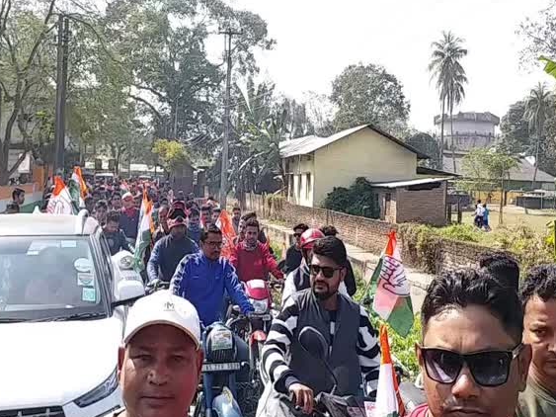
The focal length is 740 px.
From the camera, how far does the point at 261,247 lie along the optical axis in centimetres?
925

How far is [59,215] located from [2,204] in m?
21.9

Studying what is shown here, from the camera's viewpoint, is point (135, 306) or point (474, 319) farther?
point (135, 306)

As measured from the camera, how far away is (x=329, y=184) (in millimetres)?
36091

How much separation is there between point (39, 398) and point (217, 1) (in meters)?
68.1

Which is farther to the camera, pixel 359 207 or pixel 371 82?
pixel 371 82

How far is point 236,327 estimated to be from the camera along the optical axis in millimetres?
6613

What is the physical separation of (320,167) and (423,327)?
111 feet

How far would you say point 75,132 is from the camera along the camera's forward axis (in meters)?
40.9

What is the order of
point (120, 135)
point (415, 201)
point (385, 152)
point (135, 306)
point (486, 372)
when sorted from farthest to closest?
point (120, 135)
point (385, 152)
point (415, 201)
point (135, 306)
point (486, 372)

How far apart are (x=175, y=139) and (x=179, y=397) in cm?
6168

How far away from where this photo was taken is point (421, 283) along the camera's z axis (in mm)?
14798

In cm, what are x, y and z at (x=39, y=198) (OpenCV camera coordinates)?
(-1314, -57, 4027)

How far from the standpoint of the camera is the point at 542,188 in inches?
2904

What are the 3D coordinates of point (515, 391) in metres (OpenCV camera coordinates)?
(0.63, 0.49, 1.99)

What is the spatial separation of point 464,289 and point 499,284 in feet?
0.33

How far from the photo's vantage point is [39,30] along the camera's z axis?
34.4 m

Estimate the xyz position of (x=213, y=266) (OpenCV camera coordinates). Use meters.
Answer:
(-0.60, 0.54, 6.85)

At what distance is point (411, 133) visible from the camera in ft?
245

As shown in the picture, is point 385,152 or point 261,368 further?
point 385,152

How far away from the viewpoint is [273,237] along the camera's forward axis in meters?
29.6

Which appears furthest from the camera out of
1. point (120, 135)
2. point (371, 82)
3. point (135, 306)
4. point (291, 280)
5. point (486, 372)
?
point (371, 82)

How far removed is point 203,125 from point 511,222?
4068 cm
